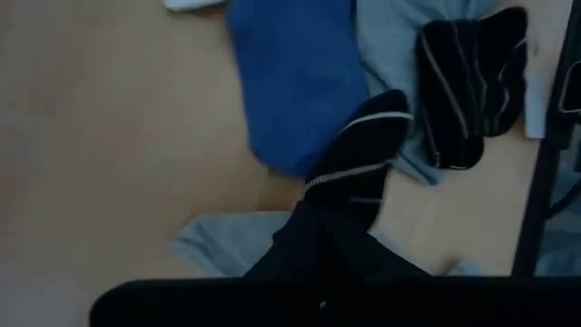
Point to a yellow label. No yellow label in view
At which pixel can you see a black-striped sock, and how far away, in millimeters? (x=349, y=186), 134 millimeters
